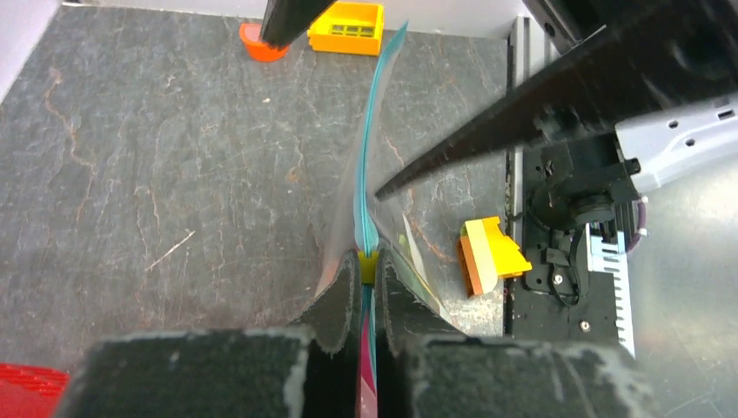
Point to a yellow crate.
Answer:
[346,16]

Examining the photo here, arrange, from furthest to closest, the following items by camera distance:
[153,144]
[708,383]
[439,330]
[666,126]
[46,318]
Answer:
[153,144], [46,318], [708,383], [666,126], [439,330]

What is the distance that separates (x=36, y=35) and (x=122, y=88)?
187mm

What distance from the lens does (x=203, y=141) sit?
49.5 centimetres

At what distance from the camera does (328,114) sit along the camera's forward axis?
507 millimetres

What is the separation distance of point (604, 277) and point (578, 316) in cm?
5.6

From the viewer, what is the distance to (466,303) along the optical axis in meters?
0.414

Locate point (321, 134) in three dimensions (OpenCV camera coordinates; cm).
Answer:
(-7.0, -9.9, 49.5)

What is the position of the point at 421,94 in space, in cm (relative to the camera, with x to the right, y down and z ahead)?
(6.4, -15.9, 51.6)

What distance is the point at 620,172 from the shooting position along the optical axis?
0.301 meters

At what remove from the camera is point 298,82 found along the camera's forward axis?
1.730 ft

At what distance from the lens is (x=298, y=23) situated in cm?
14.8

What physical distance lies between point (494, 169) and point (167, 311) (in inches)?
16.51

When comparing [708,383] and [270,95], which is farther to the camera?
[270,95]

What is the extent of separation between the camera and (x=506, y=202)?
466mm

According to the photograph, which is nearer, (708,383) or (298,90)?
(708,383)

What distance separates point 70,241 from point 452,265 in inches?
17.97

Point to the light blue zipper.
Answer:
(363, 165)

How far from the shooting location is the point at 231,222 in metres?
0.453
